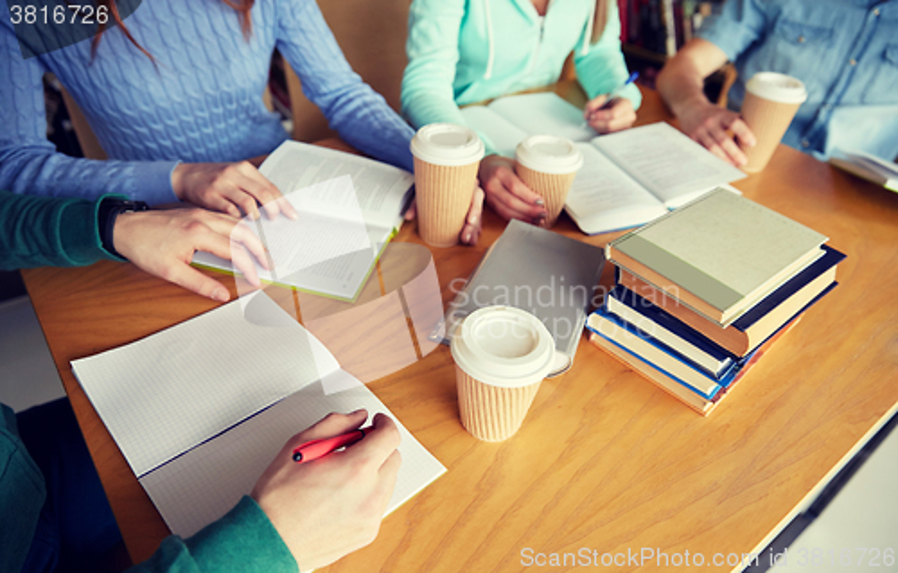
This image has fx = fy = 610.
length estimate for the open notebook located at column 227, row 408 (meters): 0.30
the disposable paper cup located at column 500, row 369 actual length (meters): 0.10
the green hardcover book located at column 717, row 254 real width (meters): 0.12
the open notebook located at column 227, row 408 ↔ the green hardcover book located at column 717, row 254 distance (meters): 0.44
